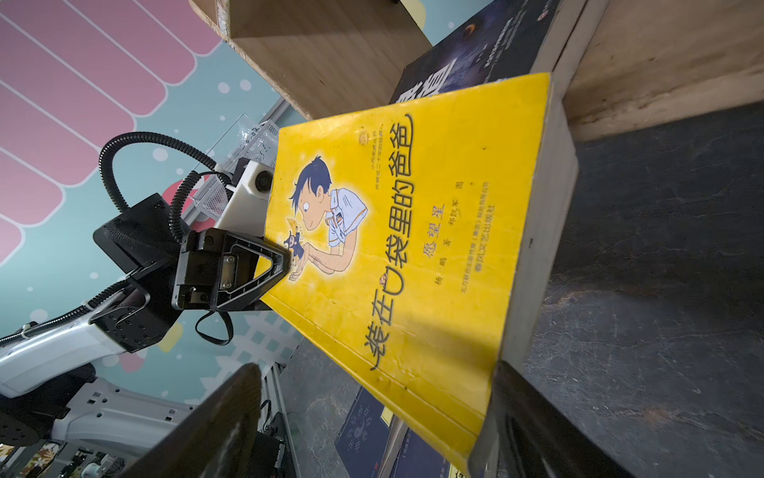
In the direction the gripper is pointing, how far off is the cover located at (489, 50)?
A. 0.569 m B. 0.313 m C. 0.172 m
C
you're the gripper. is the yellow book located at (410, 191) less than 0.16 m from your fingertips?
A. Yes B. No
A
Where does the cover located at (489, 50) sit, left or right, with respect to the gripper?
A. left B. right
B
